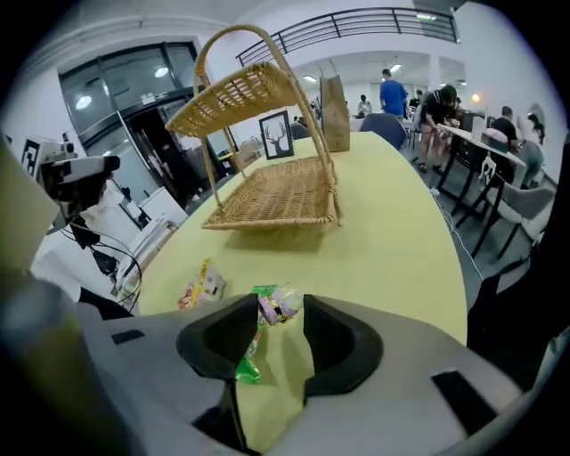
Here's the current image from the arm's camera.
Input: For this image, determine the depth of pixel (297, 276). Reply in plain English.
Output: I'd say 182 millimeters.
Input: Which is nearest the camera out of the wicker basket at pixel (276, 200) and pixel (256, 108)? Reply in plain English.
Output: Pixel (256, 108).
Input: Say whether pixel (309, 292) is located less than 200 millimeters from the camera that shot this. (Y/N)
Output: Y
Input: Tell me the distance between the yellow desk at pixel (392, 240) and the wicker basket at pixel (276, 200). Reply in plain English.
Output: Close to 232 millimeters.
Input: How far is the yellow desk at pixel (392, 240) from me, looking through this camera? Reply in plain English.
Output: Close to 172 millimeters.
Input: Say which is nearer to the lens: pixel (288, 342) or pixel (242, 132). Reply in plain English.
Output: The nearer one is pixel (288, 342).
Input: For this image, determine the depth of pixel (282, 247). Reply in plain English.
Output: About 227 millimeters from the camera.
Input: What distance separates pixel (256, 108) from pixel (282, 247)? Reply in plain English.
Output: I'd say 202 millimeters.
